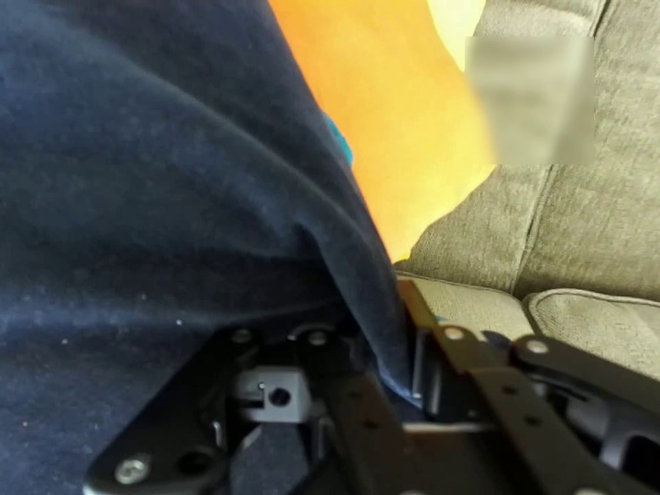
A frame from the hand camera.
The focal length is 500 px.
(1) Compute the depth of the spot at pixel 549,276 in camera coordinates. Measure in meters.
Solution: 0.678 m.
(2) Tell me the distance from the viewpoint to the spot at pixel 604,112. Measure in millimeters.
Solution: 612 mm.
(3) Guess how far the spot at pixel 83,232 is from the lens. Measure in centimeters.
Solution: 11.6 cm.
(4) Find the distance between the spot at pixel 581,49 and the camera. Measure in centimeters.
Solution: 58.8 cm.
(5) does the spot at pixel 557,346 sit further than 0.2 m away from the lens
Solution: No.
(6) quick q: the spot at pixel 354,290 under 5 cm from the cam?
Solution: No.
